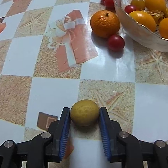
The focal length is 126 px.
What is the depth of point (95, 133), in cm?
12.4
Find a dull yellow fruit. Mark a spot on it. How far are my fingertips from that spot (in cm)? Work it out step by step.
Where the fingertips would meet: pixel (85, 114), depth: about 12.9 cm
Dull yellow fruit: pixel (85, 112), depth: about 10.8 cm
Forward = object depth - fingertip depth = 10.8 - 12.9 = -2.1 cm
Right of the fingertips: about 0.0 cm
Down from the fingertips: about -0.8 cm
Total distance = sqrt(forward^2 + right^2 + down^2) = sqrt((-2.1)^2 + 0.0^2 + (-0.8)^2) = 2.2 cm
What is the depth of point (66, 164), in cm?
11.7
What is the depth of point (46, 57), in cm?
16.0
